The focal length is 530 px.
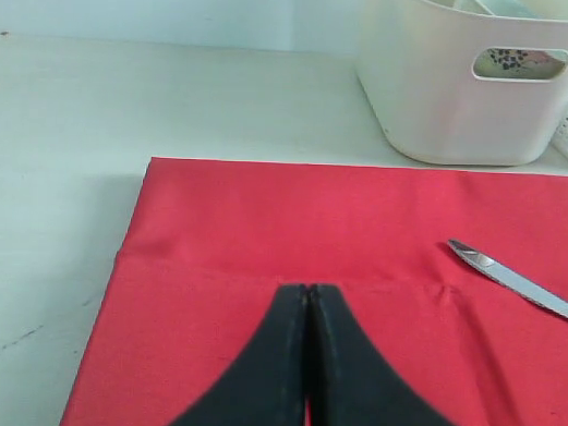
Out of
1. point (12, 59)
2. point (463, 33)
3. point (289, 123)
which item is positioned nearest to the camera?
point (463, 33)

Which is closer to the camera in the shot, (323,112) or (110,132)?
(110,132)

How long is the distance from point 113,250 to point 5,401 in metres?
0.12

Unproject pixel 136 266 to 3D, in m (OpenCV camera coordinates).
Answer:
(-0.092, 0.033, 0.345)

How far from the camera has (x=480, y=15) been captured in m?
0.38

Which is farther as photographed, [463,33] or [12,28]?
[12,28]

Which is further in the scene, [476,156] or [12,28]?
[12,28]

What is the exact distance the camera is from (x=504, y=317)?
0.34 m

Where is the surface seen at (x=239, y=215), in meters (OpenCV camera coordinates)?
(-0.032, 0.001, 0.390)

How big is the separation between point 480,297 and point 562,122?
0.27 metres

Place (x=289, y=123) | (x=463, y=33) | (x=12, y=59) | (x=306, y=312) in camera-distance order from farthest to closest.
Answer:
(x=12, y=59)
(x=289, y=123)
(x=463, y=33)
(x=306, y=312)

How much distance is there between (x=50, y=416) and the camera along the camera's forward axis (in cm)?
28.4

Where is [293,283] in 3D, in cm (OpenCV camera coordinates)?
(0.6, 4.5, 34.3)

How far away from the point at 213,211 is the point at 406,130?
19.8cm

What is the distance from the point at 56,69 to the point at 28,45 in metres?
0.07

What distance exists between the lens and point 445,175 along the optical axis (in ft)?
1.45

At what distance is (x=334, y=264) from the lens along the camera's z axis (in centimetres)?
35.8

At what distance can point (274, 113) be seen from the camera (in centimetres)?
54.0

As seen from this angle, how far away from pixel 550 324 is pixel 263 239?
0.19 m

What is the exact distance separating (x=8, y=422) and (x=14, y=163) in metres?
0.23

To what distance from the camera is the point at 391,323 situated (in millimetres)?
325

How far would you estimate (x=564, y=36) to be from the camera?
1.310 ft

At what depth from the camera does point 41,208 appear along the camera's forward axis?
1.324 ft
